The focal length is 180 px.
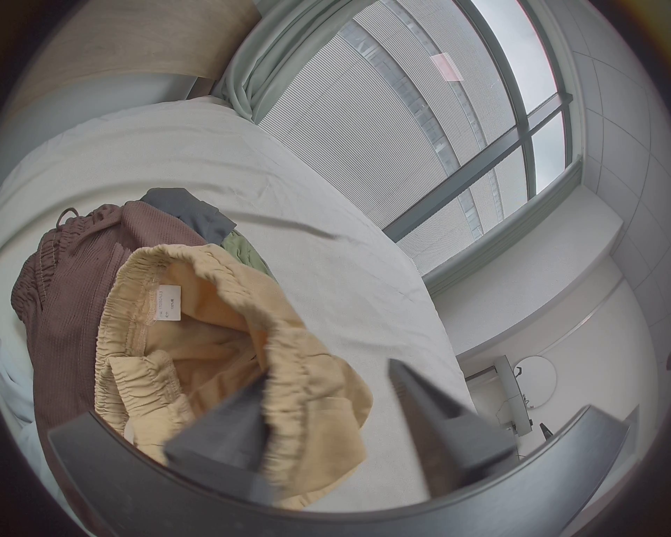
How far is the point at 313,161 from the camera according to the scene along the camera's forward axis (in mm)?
1073

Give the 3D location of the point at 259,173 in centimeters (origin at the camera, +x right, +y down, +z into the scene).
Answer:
(-23.0, -29.3, 49.2)

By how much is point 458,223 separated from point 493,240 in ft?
1.687

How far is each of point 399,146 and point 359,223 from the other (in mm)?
660

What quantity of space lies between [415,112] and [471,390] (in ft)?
10.123

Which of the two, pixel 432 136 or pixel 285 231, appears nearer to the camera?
pixel 285 231

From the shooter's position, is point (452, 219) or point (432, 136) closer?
point (432, 136)

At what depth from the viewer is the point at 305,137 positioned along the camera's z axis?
95.3cm

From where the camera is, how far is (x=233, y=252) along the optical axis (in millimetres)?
226

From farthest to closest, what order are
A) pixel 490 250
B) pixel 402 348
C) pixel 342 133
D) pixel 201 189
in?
pixel 490 250 > pixel 342 133 > pixel 402 348 > pixel 201 189

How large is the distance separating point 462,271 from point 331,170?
1.740 metres

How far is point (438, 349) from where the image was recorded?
2.579ft

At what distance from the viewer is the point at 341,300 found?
0.440 metres

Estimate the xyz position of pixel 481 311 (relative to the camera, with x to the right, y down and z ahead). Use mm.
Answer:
(1638, 471, 1639)

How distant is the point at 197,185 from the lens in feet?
0.919

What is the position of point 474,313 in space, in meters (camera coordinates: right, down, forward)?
(1.576, 0.499, 1.687)

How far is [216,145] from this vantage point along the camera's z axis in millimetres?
398

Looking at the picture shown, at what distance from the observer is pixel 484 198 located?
129.1 centimetres

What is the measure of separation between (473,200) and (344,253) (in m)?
1.498

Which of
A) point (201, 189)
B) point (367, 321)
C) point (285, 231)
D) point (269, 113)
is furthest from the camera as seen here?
point (269, 113)

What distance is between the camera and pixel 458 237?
1.594 m

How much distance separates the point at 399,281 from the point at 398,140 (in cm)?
94.6

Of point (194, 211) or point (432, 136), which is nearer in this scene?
point (194, 211)
